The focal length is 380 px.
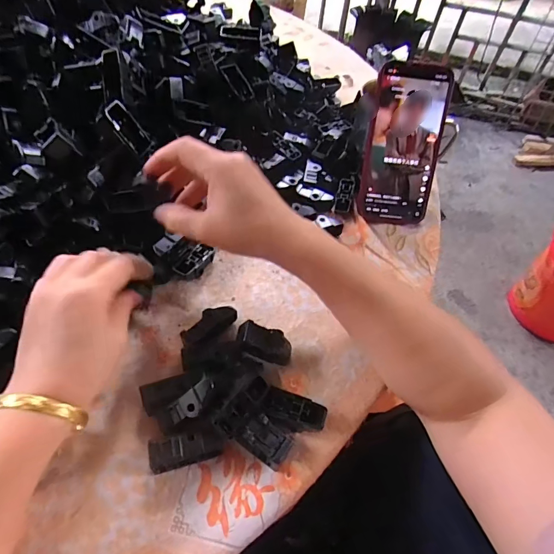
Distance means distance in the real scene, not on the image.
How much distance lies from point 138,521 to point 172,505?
0.023m

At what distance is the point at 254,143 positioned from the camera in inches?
17.05

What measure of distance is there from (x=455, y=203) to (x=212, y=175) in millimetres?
1272

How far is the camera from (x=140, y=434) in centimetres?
28.2

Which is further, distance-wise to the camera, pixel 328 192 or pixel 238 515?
pixel 328 192

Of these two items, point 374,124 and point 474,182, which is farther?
point 474,182

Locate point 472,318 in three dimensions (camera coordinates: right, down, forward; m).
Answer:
(0.604, 0.127, 1.184)

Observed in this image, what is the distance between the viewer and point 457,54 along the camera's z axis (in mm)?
1494

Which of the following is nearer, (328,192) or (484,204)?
(328,192)

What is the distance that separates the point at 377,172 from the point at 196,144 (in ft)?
0.687

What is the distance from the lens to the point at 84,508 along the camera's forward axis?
25.2cm

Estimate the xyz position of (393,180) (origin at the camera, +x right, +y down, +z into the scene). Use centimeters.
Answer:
(12.4, -10.3, 40.9)

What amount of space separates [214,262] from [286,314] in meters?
0.090

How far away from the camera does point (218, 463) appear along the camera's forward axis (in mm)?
277

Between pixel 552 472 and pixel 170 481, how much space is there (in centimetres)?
25.7

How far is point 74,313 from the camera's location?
0.818 feet

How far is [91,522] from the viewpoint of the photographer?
24.9 cm

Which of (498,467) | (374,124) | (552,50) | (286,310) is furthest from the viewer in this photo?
(552,50)

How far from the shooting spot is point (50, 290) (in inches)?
10.11

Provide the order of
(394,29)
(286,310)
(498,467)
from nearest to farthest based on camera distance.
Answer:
(498,467)
(286,310)
(394,29)

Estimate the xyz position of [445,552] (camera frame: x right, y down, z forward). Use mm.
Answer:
(142, 232, 324)

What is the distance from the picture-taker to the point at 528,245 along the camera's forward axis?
1.238m

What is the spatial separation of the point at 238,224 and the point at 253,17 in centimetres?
47.7
